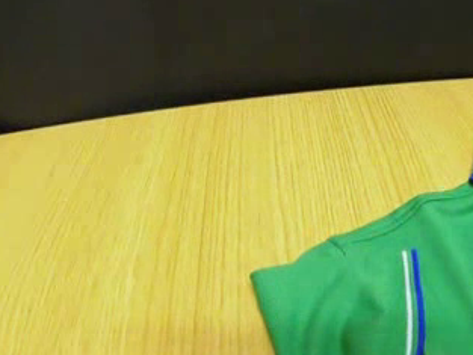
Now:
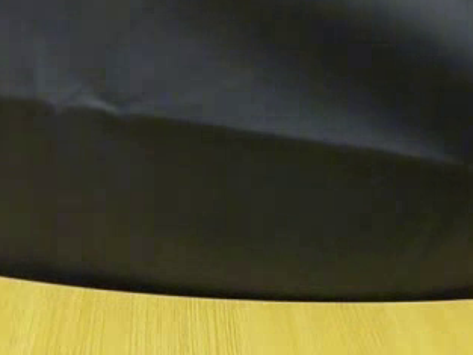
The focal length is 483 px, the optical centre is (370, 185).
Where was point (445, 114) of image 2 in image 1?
out of view
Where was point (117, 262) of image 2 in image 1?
[250, 61]
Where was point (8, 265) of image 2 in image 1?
[129, 96]
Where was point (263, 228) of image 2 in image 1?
out of view
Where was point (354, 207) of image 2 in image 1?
out of view
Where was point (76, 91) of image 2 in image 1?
out of view
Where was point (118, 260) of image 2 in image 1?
[251, 58]
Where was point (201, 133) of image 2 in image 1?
out of view
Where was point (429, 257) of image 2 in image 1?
out of view
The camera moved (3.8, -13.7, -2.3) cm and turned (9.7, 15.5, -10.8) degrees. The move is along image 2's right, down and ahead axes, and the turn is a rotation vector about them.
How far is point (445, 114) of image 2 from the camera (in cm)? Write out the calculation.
In image 1: out of view, so can't triangulate
Estimated depth ≈ 34.9 cm
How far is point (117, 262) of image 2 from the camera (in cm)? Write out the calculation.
In image 1: (250, 61)
Lens distortion: too large to triangulate
Estimated depth ≈ 33.5 cm
